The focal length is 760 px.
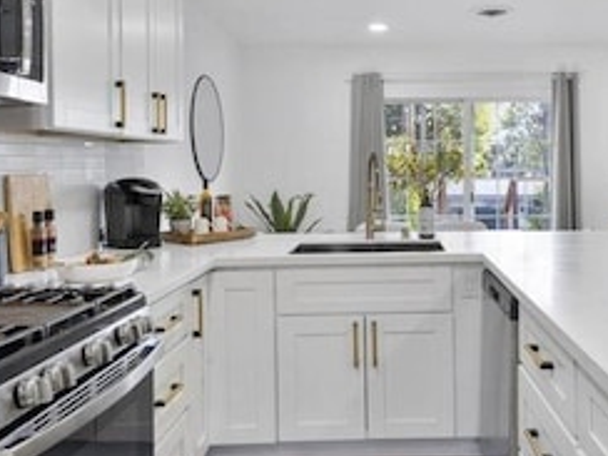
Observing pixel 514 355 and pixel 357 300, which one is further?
pixel 357 300

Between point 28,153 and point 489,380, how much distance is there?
180 centimetres

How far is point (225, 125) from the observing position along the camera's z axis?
612cm

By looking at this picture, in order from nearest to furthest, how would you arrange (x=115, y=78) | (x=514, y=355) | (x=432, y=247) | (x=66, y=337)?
(x=66, y=337), (x=514, y=355), (x=115, y=78), (x=432, y=247)

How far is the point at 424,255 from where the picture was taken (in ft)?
9.84

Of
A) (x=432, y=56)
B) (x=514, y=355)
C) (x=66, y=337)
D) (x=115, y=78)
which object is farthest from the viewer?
(x=432, y=56)

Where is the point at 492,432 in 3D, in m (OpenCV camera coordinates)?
(0.67, 0.71, 2.64)

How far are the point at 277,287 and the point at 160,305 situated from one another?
0.69 meters

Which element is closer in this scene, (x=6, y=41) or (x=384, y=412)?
(x=6, y=41)

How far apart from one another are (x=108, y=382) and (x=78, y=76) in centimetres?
110

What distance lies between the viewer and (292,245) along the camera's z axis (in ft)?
11.4

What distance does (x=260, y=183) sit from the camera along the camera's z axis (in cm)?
717

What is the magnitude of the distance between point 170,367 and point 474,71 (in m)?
5.15

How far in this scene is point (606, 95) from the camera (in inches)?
267

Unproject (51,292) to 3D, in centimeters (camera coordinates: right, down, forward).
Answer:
(-60, 15, 197)

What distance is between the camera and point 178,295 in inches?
104

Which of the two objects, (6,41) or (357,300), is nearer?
(6,41)

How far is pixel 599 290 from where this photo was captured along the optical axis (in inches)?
78.0

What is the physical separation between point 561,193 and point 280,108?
2739mm

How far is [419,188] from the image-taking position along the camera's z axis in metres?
3.97

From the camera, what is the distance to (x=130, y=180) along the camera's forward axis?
332cm

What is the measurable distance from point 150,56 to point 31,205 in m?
0.76

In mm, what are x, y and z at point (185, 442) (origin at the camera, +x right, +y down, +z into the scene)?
(-382, 717, 2717)
